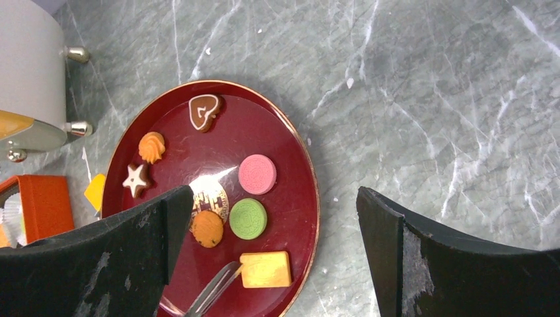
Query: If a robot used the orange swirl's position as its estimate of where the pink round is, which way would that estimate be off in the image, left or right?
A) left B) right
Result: A
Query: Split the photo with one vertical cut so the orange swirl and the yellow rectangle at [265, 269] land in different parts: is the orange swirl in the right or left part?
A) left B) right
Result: A
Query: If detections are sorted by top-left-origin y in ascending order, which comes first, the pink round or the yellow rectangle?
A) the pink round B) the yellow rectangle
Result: A
